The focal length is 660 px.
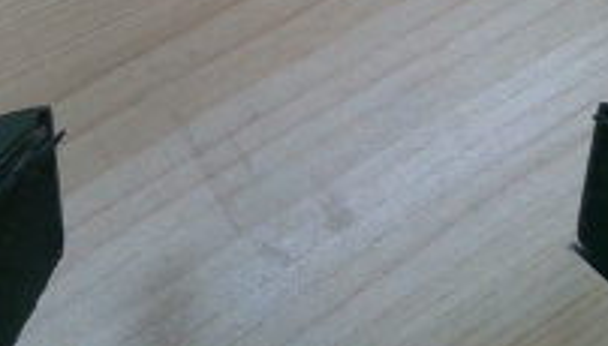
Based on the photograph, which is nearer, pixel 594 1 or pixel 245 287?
pixel 245 287

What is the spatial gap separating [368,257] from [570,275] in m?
0.042

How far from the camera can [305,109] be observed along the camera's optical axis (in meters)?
0.156

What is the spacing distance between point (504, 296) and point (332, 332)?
37 millimetres

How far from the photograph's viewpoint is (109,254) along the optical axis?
0.144m

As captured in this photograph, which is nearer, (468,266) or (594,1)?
(468,266)

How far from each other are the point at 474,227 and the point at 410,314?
0.94 inches

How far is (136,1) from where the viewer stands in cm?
16.5

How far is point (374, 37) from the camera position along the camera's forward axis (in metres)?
0.163

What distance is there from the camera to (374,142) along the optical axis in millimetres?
154

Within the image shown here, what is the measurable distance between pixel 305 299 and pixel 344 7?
73 mm

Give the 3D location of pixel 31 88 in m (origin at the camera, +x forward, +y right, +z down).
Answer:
(0.157, -0.068, -0.021)

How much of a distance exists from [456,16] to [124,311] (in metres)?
0.106

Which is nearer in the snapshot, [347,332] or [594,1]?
[347,332]

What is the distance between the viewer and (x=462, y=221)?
0.487 ft

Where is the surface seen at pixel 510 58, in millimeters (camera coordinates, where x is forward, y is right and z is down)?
(161, 50, -28)

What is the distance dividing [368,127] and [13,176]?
9.3cm

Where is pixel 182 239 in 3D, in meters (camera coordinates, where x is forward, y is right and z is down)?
(0.146, -0.027, 0.014)

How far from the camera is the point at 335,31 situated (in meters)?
0.163

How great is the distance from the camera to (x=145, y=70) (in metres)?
0.159

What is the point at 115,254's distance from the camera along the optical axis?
0.474ft
